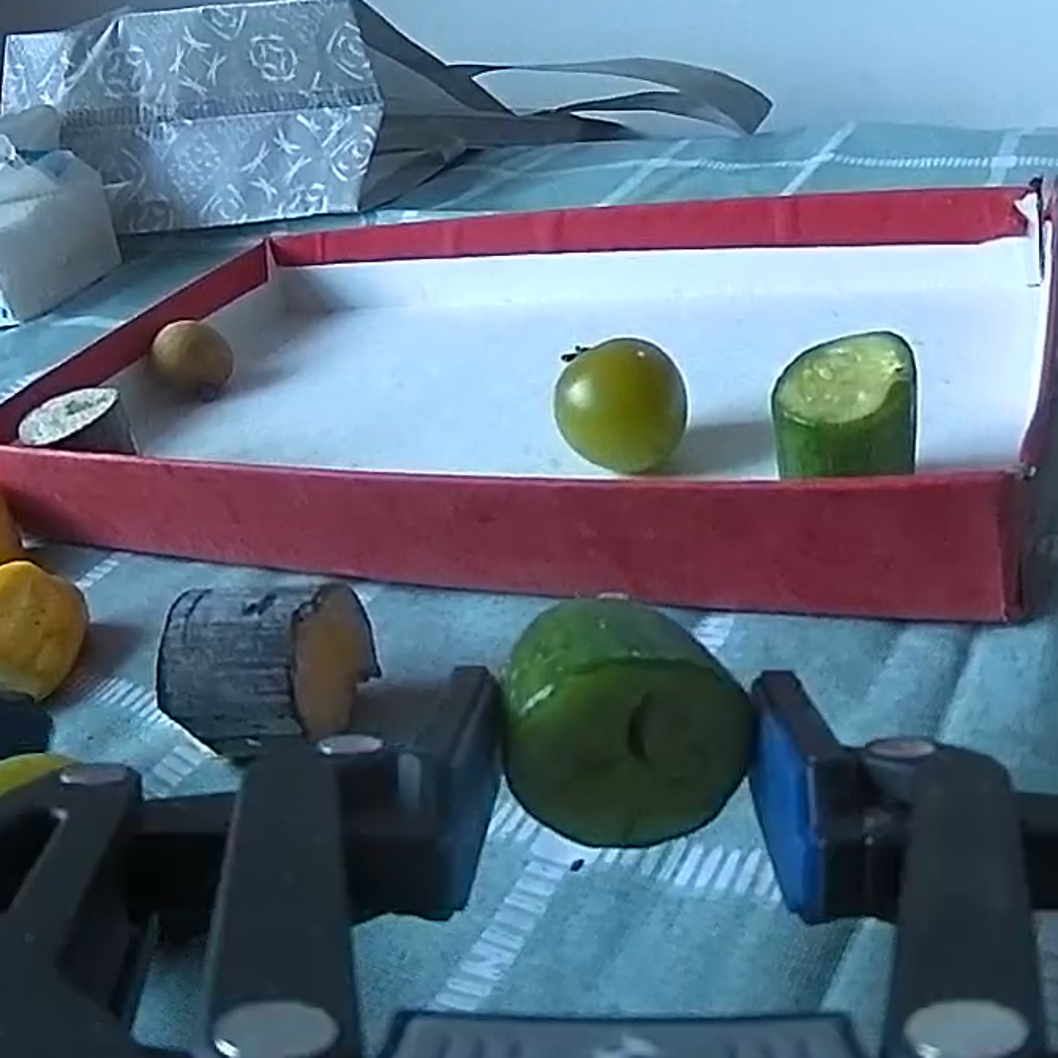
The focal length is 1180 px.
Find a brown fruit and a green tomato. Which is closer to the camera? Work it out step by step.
Brown fruit: at (193, 362), depth ≈ 40.2 cm
Green tomato: at (624, 405), depth ≈ 29.7 cm
Compare the depths: 29.7 < 40.2
Closer to the camera: green tomato
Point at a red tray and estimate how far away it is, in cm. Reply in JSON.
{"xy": [351, 397], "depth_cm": 38.7}
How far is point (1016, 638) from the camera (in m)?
0.223
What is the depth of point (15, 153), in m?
0.558
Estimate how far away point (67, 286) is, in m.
0.585
